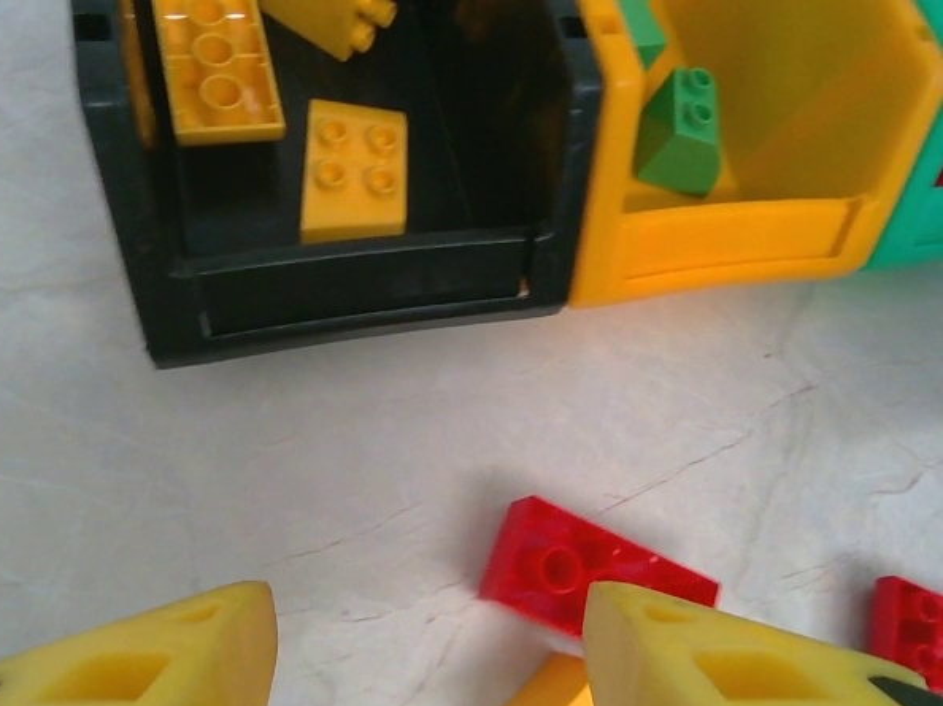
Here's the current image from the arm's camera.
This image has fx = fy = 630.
Viewing this photo the right way up, on which side of the yellow-orange lego located at 356,157 does the red lego located at 550,554 appear: right or left?
=> right
Coming at the yellow-orange lego located at 356,157 from the side opposite the red lego located at 550,554: is that the left or right in the camera image?
=> left
If someone viewed this photo upside down, would the red lego located at 550,554 look lower than the yellow-orange lego located at 356,157 to them?
=> no
